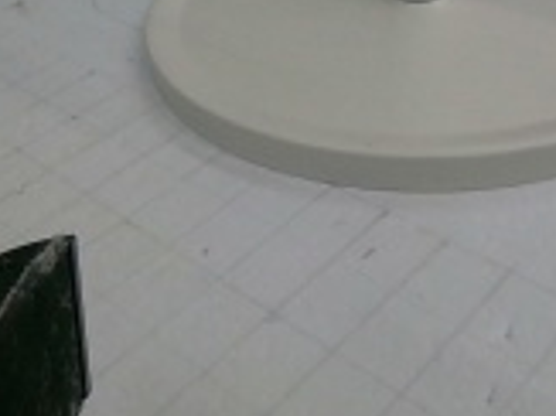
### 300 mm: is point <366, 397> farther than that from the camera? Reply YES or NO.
NO

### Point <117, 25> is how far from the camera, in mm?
312 mm

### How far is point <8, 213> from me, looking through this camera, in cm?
22.4 cm

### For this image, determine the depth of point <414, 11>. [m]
0.275 m

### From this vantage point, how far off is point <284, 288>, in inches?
7.5 in

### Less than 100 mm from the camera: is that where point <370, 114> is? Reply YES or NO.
NO

